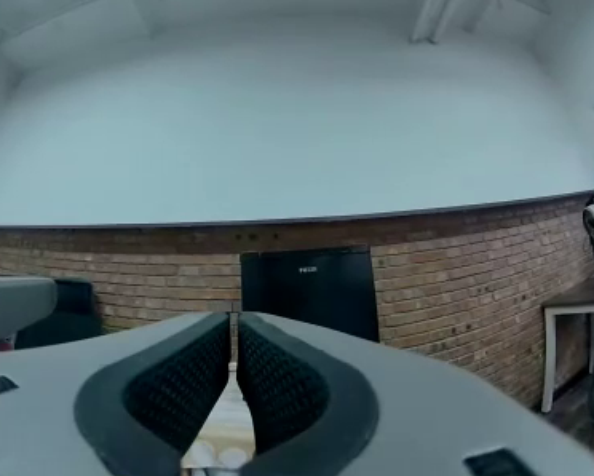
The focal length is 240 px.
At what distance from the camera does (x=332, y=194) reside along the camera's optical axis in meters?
1.221

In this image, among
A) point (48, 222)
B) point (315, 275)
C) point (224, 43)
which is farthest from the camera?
point (224, 43)

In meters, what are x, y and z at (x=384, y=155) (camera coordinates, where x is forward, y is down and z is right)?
(1.298, -0.434, 0.493)

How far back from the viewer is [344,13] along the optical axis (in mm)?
1544

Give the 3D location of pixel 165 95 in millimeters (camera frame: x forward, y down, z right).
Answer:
(1238, -931, -831)

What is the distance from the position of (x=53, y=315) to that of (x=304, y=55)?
222.3 cm

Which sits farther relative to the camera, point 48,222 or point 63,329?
point 48,222

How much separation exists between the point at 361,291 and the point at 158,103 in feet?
5.078

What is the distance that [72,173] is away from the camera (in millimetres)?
1069

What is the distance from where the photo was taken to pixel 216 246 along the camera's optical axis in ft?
4.014

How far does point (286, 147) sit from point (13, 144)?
2.268 m

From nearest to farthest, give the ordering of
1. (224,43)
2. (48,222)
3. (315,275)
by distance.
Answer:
1. (315,275)
2. (48,222)
3. (224,43)

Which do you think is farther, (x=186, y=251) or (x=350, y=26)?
(x=350, y=26)

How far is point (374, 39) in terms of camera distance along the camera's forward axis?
150.1 cm

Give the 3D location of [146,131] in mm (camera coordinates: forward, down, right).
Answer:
(1176, -636, -899)

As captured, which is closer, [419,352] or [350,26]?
[419,352]

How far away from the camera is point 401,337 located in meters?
1.233

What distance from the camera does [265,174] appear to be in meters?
1.202

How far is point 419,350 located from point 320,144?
3.925 feet

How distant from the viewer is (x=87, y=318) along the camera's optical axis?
3.002ft

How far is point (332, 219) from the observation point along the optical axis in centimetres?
122.6

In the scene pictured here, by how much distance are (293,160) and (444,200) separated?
0.861m

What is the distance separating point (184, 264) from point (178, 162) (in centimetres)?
56.7
